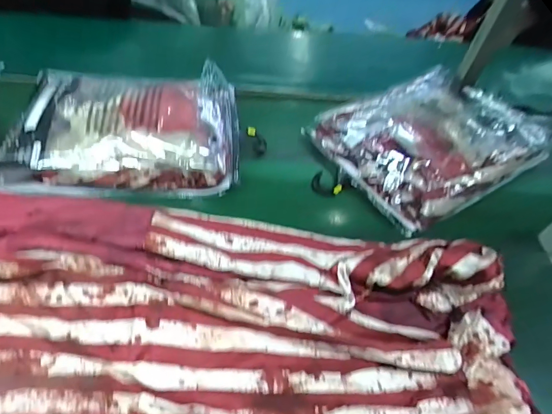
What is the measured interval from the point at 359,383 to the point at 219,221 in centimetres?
29.0

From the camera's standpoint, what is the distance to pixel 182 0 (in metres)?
1.39

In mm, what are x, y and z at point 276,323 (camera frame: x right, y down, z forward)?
(0, 140, 459)

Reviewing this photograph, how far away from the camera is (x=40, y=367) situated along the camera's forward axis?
0.43 m

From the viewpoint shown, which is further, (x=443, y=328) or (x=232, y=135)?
(x=232, y=135)

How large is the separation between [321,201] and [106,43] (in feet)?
3.35

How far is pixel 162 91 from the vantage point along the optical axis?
2.312ft

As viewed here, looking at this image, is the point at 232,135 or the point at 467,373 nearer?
the point at 467,373

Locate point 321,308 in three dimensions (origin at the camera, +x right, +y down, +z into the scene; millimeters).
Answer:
(56, 125, 480)

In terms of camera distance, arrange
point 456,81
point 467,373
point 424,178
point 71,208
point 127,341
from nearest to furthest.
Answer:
point 127,341
point 467,373
point 71,208
point 424,178
point 456,81

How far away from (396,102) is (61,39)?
1097mm

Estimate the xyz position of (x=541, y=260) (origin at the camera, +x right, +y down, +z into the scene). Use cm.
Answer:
(46.1, 9.3, 70.2)

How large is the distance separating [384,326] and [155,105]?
1.699 feet

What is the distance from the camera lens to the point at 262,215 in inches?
30.25

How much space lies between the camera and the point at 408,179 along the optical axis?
27.12 inches

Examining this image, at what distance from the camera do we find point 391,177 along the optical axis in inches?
27.65

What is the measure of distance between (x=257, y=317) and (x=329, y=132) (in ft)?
1.51

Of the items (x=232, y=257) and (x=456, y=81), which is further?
(x=456, y=81)

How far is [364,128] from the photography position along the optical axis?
0.75m

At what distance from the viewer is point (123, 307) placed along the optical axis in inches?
18.19

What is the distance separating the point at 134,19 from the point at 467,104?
118.2 centimetres

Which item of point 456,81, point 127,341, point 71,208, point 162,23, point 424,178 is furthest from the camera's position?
point 162,23

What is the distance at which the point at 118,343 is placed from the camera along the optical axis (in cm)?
43.5
